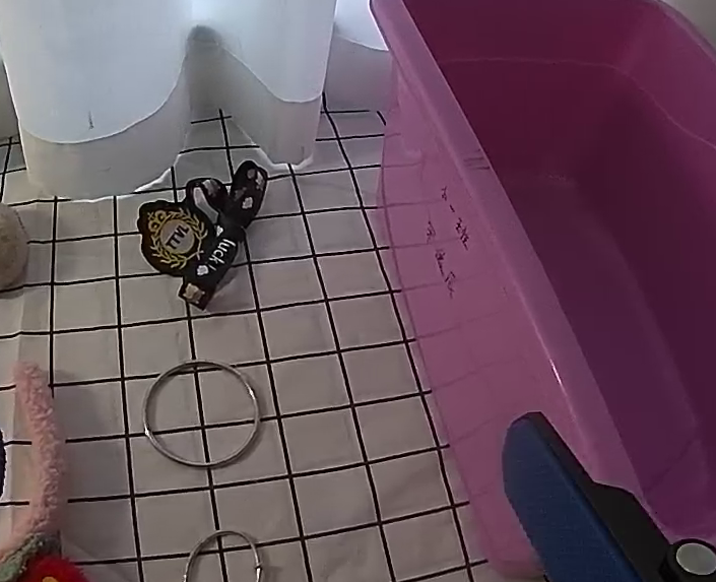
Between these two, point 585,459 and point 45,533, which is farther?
point 45,533

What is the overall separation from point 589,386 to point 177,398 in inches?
10.10

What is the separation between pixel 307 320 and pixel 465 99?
0.633 ft

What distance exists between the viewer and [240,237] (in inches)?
17.02

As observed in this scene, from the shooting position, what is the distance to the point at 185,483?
348mm

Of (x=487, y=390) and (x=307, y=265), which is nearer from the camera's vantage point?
(x=487, y=390)

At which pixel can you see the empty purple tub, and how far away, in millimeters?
(657, 280), 457 millimeters

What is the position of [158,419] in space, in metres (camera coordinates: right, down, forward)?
(-0.120, 0.081, 0.366)

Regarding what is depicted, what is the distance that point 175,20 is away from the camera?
38.6 cm

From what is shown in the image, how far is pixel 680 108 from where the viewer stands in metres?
0.406

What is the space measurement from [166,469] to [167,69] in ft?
0.881

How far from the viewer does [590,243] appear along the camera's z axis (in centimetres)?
49.7

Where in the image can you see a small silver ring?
(225,572)

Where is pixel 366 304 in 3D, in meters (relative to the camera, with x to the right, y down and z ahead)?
(0.006, 0.009, 0.437)

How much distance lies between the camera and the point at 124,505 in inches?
13.11

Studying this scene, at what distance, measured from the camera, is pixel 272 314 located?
1.377 ft

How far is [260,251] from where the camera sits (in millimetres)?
446

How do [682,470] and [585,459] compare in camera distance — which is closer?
[585,459]

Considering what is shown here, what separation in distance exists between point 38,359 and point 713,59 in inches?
19.88
